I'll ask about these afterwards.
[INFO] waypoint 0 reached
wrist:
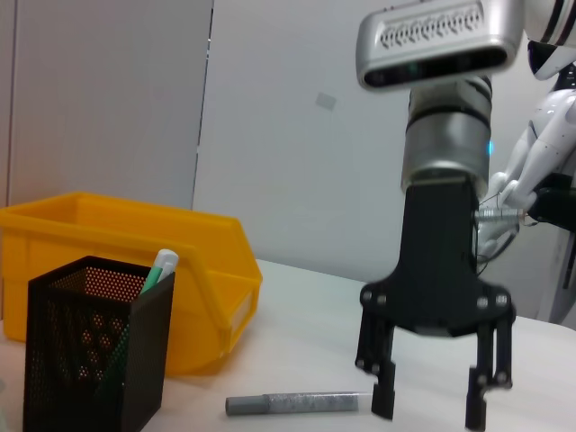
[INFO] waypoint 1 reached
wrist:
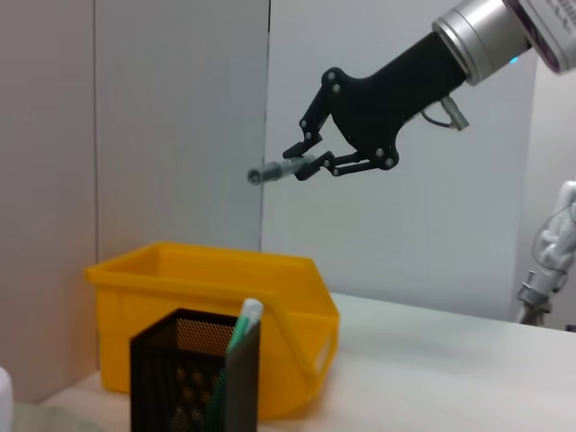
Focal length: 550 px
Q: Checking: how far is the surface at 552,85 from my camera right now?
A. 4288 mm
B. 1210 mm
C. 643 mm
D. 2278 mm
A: D
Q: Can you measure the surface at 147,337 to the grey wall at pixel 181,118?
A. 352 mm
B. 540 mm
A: A
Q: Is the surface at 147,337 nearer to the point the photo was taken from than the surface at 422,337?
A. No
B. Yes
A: B
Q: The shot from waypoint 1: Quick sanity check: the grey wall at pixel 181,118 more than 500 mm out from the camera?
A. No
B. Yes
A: B
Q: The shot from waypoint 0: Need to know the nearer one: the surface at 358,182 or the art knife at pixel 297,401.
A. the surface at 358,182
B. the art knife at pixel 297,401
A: B
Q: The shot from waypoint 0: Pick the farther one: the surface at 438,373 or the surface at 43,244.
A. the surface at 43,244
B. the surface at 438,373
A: B
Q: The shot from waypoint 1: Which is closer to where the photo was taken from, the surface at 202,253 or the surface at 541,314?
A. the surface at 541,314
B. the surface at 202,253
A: B
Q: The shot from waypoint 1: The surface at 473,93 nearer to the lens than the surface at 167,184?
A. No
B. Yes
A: A
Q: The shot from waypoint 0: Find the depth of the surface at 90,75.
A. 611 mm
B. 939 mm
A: A
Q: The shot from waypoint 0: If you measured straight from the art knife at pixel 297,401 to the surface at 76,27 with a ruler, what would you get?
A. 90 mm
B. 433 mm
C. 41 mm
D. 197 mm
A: B
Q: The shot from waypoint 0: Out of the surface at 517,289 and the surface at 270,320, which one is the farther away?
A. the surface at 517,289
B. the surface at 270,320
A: A
